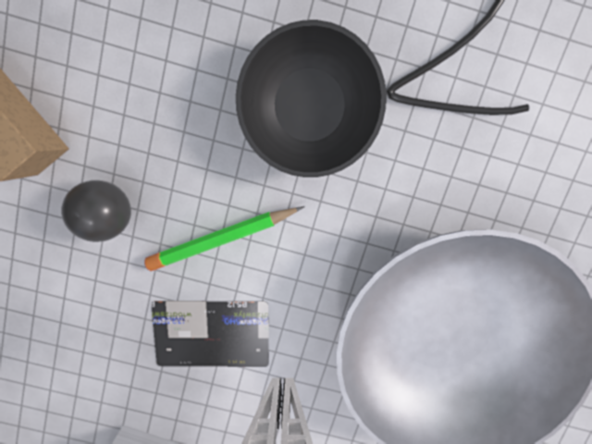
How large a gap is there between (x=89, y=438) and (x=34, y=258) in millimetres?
154

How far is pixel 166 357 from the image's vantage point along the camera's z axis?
0.29 meters

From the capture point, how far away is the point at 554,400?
0.26m

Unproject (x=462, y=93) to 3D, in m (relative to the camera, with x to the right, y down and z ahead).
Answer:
(0.108, -0.083, 0.246)

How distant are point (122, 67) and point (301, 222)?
0.501ft

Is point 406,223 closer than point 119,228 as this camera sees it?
No

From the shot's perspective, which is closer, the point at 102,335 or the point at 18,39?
the point at 18,39

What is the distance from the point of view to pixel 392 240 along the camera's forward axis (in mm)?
269

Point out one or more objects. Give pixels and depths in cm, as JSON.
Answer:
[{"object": "bowl", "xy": [468, 342], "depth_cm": 28.3}, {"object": "pencil", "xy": [217, 239], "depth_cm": 25.9}, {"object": "card", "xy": [211, 333], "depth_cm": 28.5}, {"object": "ball", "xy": [96, 211], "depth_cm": 22.7}]

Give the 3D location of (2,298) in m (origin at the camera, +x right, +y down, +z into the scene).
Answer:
(-0.215, 0.056, 0.280)

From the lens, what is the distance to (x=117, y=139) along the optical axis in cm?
25.4

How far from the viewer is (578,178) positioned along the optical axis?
258 millimetres

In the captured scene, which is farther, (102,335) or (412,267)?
(102,335)

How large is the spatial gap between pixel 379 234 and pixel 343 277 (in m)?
0.04

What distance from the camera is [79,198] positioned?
226mm

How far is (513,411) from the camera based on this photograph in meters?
0.27

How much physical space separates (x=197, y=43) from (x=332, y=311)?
0.667ft

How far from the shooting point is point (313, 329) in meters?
0.28
